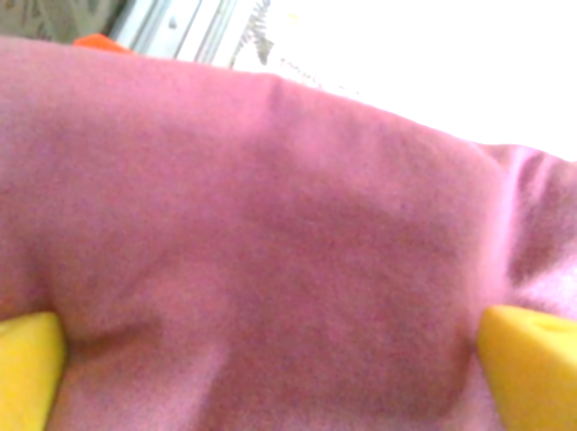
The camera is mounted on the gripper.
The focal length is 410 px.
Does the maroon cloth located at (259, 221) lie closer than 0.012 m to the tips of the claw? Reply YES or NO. NO.
